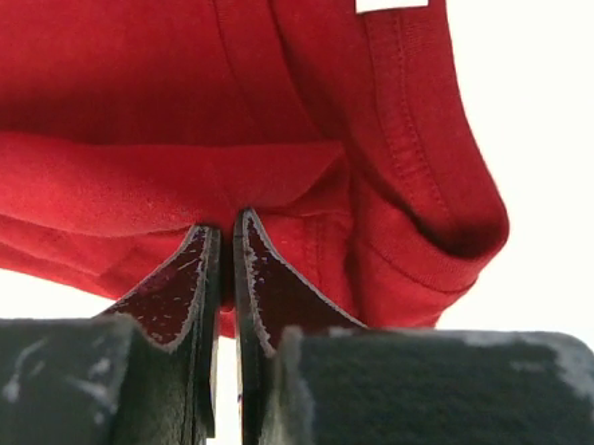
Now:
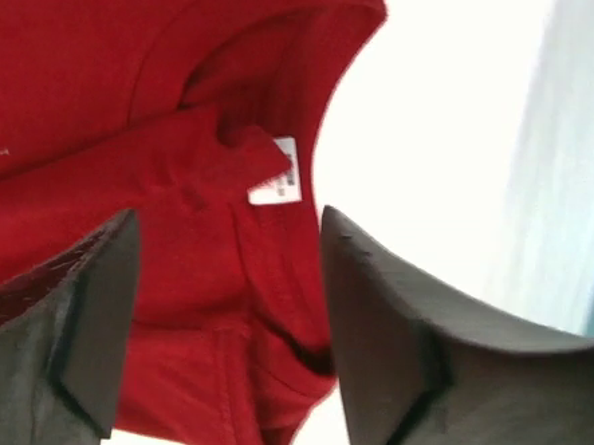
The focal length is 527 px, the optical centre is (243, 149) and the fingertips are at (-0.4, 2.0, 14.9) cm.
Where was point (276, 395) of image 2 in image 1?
[392, 286]
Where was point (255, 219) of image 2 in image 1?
[363, 34]
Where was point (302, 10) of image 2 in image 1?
out of view
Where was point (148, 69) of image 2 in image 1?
out of view
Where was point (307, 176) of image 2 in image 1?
out of view
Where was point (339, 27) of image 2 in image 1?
out of view
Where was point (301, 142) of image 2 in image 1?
out of view
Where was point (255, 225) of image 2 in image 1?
[363, 46]
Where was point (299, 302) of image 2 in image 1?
[422, 164]
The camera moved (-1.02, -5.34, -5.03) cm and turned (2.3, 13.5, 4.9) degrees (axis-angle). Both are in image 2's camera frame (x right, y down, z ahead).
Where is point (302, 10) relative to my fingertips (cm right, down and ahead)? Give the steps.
Match in image 1: out of view, so can't triangulate
Depth by eye ≈ 18.8 cm
Right of the camera = (x - centre x) × depth / focal length = (302 - 243) × 18.8 / 527 = 2.1 cm
Down from the camera = (y - centre y) × depth / focal length = (10 - 149) × 18.8 / 527 = -5.0 cm
From the fingertips = (right, down, depth) - fingertips = (2.1, -5.0, 18.8) - (-0.4, 2.0, 14.9) = (2.5, -7.0, 3.9) cm
Between the fingers? no
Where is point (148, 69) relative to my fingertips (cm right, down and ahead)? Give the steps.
Match in image 1: out of view, so can't triangulate
Depth by eye ≈ 20.5 cm
Right of the camera = (x - centre x) × depth / focal length = (148 - 243) × 20.5 / 527 = -3.7 cm
Down from the camera = (y - centre y) × depth / focal length = (69 - 149) × 20.5 / 527 = -3.1 cm
From the fingertips = (right, down, depth) - fingertips = (-3.7, -3.1, 20.5) - (-0.4, 2.0, 14.9) = (-3.3, -5.1, 5.6) cm
Between the fingers? no
